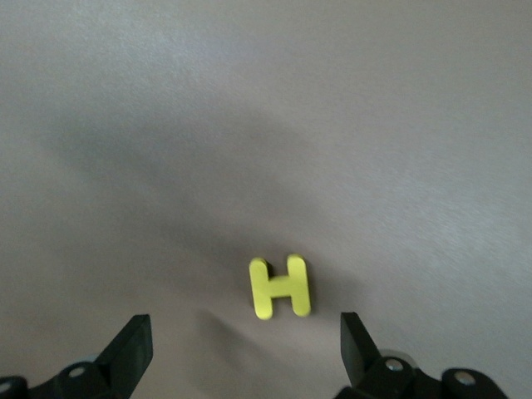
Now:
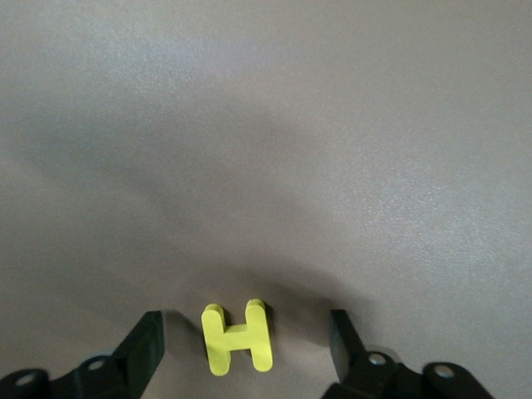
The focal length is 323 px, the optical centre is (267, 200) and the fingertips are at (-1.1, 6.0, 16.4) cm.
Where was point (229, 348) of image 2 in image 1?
[272, 295]
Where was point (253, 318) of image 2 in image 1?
[295, 269]
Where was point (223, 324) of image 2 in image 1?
[267, 274]
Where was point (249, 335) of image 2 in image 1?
[290, 284]
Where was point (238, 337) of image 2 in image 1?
[281, 286]
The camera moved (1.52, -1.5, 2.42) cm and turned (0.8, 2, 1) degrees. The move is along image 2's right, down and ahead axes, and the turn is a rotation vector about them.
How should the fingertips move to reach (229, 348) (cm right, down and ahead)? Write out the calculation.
Same point in image 1: (272, 295)
Lens distortion: small
Without the rotation = (272, 295) rotated by (-0.8, -2, -1) degrees = (262, 300)
Disparity in y = 300 - 348 = -48 px
Pixels from centre = 300 - 200 = 100 px
Depth = (focal length * move down - pixels from centre * move ahead) / disparity = (323 * (-1.5) - 100 * 2.42) / (-48) = (-484.5 - 242) / (-48) = -726.5 / (-48) = 15.1 cm
Right of the camera = (x - centre x) * depth / focal length = (229 - 267) * 15.1 / 323 = -1.8 cm
Down from the camera = (y - centre y) * depth / focal length = (348 - 200) * 15.1 / 323 = 6.9 cm
From the fingertips = (right, down, depth) - fingertips = (-1.8, 6.9, 15.1) - (-1.1, 6.0, 16.4) = (-0.7, 0.9, -1.3) cm
If I closed now, would that point be between the fingertips? yes
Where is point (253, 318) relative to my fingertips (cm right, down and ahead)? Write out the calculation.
Same point in image 1: (295, 269)
Lens distortion: small
Without the rotation = (295, 269) rotated by (-0.8, -2, -1) degrees = (285, 273)
Disparity in y = 273 - 318 = -45 px
Pixels from centre = 273 - 200 = 73 px
Depth = (focal length * move down - pixels from centre * move ahead) / disparity = (323 * (-1.5) - 73 * 2.42) / (-45) = (-484.5 - 176.66) / (-45) = -661.16 / (-45) = 14.7 cm
Right of the camera = (x - centre x) * depth / focal length = (253 - 267) * 14.7 / 323 = -0.6 cm
Down from the camera = (y - centre y) * depth / focal length = (318 - 200) * 14.7 / 323 = 5.4 cm
From the fingertips = (right, down, depth) - fingertips = (-0.6, 5.4, 14.7) - (-1.1, 6.0, 16.4) = (0.5, -0.6, -1.7) cm
If I closed now, would that point be between the fingertips? yes
